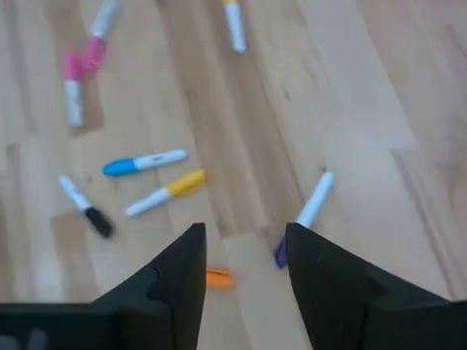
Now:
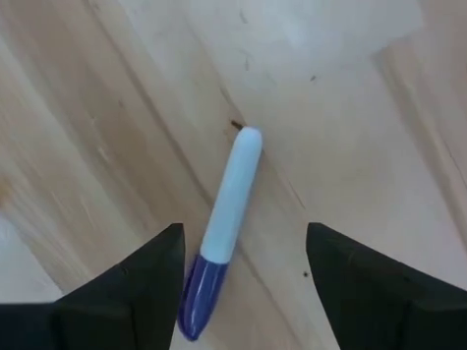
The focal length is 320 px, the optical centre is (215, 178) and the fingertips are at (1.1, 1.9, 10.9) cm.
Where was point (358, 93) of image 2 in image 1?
[383, 167]
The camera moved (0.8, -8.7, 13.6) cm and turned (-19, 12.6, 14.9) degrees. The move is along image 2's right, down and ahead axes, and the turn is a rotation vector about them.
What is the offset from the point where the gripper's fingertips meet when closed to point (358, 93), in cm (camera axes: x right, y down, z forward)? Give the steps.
Same point in image 1: (383, 167)
Lens distortion: small
Corrected for the turn = (383, 167) rotated by (19, -12.6, -14.9) degrees = (290, 27)
Disparity in x = 290 - 358 = -68 px
Pixels from centre = 290 - 215 = 75 px
Depth = (focal length * move right - pixels from centre * move ahead) / disparity = (320 * 0.8 - 75 * 13.6) / (-68) = (256 - 1020) / (-68) = -764 / (-68) = 11.2 cm
Right of the camera = (x - centre x) * depth / focal length = (358 - 215) * 11.2 / 320 = 5.0 cm
Down from the camera = (y - centre y) * depth / focal length = (93 - 178) * 11.2 / 320 = -3.0 cm
From the fingertips = (right, down, depth) - fingertips = (5.0, -3.0, 11.2) - (1.1, 1.9, 10.9) = (3.9, -4.9, 0.3) cm
If I closed now, would that point be between the fingertips? no
